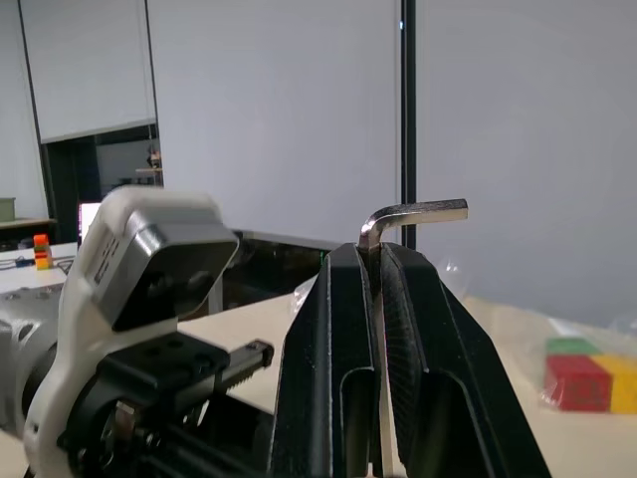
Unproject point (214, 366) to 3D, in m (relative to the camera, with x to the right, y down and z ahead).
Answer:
(-0.036, 0.047, 0.143)

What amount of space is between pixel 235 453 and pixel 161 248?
0.252 ft

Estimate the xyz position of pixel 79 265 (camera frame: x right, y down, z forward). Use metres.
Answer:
(-0.077, 0.009, 0.128)

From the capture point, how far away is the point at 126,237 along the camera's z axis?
0.116 m

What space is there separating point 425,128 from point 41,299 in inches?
33.29

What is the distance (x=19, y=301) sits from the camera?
0.538ft

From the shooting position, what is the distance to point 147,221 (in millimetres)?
117

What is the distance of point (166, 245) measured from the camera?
116mm

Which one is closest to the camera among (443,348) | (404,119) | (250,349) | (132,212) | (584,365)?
(443,348)

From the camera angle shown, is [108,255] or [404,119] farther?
[404,119]

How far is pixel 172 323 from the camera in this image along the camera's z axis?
0.153m

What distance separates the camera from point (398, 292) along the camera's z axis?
74mm

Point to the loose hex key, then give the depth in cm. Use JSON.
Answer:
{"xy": [399, 217], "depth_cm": 9.4}

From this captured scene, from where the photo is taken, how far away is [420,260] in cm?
8.1

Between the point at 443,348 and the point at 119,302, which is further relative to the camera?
the point at 119,302

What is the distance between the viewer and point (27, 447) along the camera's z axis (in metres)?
0.126

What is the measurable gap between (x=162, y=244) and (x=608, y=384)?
433 millimetres

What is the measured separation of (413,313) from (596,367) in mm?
427
